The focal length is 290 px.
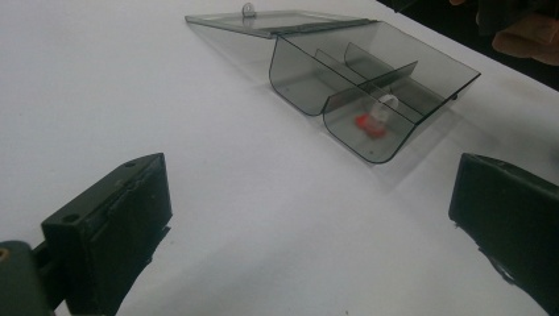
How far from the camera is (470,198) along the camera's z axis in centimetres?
6.9

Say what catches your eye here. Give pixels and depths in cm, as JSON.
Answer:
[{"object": "box", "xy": [297, 73], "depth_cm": 21.8}]

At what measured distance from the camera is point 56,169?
140 millimetres

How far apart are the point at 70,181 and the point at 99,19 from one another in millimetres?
191

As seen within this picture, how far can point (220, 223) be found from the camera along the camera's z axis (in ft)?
0.470

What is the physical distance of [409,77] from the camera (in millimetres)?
325

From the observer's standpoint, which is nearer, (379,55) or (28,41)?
(28,41)

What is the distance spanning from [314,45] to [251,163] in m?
0.143

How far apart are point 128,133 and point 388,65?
29.5 centimetres

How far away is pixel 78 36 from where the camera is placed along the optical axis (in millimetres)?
227

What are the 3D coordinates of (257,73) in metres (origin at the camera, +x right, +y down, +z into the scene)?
(-0.020, -0.078, 0.261)

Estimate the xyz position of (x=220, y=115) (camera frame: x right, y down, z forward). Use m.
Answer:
(-0.042, -0.031, 0.203)

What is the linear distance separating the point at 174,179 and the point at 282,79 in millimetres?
123

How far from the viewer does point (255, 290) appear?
0.408 ft

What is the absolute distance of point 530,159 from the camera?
282 mm

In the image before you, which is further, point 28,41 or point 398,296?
point 28,41

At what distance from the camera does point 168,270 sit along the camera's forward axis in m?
0.121

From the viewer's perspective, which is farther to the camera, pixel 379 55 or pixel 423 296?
pixel 379 55
